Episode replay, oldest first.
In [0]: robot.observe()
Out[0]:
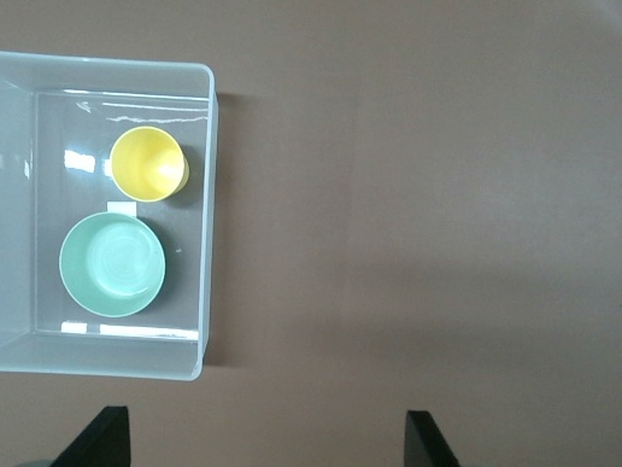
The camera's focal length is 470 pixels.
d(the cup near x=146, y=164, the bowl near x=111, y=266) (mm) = 135
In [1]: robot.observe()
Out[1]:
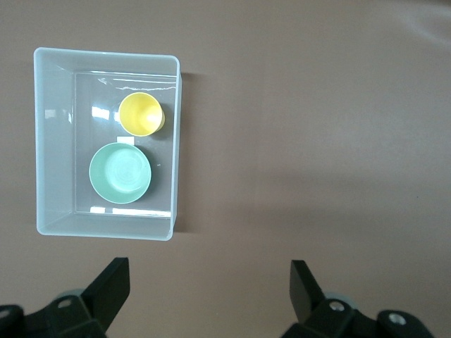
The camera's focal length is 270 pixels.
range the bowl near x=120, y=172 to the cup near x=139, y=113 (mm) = 134
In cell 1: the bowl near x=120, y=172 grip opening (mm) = 119
